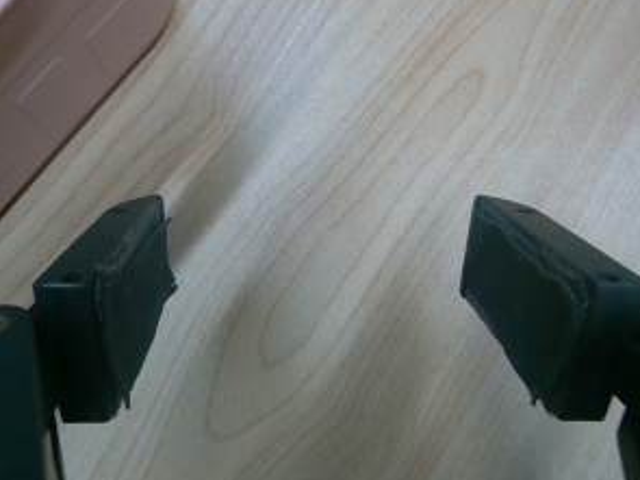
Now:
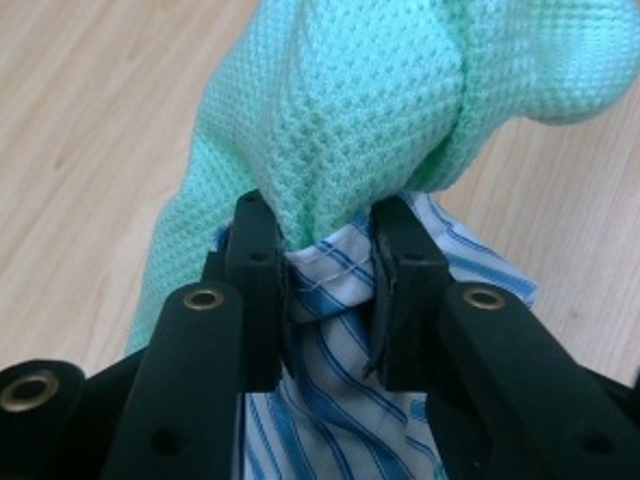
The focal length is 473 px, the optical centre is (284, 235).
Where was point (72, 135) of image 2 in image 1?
out of view
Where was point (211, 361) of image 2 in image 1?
on the gripper
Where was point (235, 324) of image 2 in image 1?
on the gripper
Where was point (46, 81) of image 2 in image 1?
out of view
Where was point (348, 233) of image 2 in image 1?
out of view
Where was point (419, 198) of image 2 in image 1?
out of view
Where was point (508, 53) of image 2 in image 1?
out of view
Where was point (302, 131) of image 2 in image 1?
out of view
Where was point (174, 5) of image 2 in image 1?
out of view
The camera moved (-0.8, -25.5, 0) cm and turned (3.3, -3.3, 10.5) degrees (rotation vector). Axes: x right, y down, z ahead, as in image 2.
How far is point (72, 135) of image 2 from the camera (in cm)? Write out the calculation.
In image 1: out of view, so can't triangulate
Depth by eye: about 26.0 cm
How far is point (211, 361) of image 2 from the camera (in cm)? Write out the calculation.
In image 1: it moves with the camera, so can't triangulate
Depth by eye: about 6.3 cm
